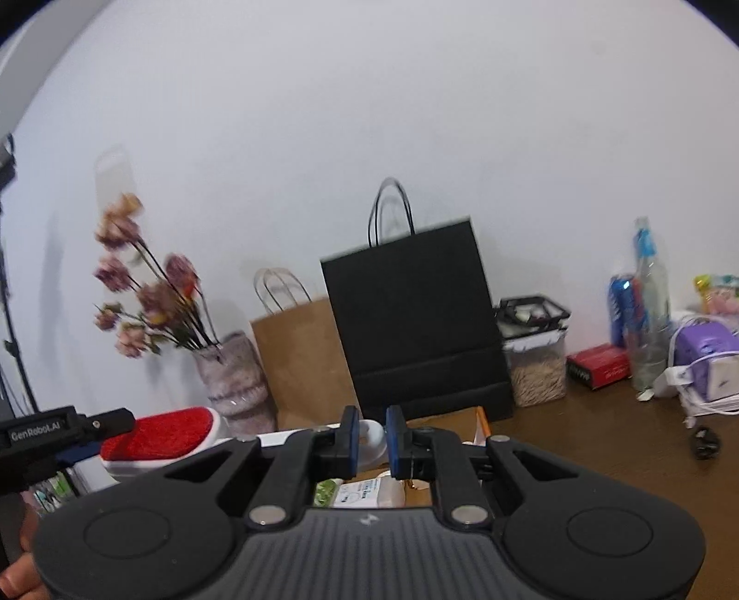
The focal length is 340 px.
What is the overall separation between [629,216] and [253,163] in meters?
0.777

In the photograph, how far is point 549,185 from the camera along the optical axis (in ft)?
1.739

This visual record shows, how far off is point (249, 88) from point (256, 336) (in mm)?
570

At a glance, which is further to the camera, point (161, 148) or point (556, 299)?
point (161, 148)

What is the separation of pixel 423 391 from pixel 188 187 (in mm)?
698

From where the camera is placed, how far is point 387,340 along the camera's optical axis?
21.79 inches

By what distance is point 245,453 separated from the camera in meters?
0.081

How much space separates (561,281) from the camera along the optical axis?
570 mm

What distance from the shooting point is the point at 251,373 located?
2.214 ft

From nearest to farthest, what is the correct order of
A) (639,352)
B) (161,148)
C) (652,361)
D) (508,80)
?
(652,361), (639,352), (508,80), (161,148)

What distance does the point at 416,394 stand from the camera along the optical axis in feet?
1.831

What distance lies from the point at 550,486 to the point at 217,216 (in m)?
0.792

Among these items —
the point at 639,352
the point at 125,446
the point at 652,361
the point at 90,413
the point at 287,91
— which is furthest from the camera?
the point at 90,413

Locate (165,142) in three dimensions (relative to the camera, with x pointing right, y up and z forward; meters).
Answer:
(-0.532, 0.492, 0.671)

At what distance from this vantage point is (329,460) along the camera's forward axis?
0.301 ft

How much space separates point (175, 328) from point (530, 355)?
0.638 metres

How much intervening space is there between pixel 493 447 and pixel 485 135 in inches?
24.56

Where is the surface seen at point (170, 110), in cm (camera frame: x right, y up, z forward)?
(-52.7, 58.4, 64.6)

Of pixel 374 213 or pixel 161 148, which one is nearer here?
pixel 374 213

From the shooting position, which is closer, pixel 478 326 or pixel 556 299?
pixel 478 326

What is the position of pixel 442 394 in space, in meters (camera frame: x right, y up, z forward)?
(0.116, -0.100, 0.547)

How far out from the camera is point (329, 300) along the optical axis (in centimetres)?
61.5

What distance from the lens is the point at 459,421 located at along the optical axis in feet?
1.515
